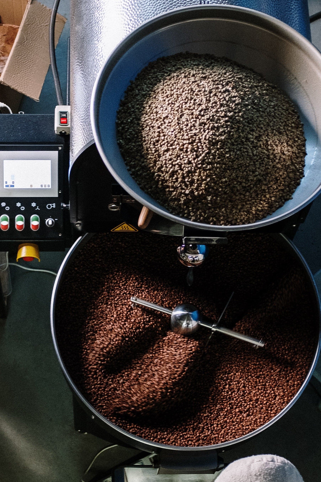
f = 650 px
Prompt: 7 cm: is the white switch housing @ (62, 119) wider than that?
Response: No.

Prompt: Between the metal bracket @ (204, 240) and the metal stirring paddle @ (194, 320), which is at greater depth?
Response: The metal stirring paddle, by depth.

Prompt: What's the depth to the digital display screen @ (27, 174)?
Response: The digital display screen @ (27, 174) sits about 194.0 cm away.

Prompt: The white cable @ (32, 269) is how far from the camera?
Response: That's 264.7 cm.

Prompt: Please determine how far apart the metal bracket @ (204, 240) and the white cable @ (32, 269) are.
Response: About 115.6 cm apart.

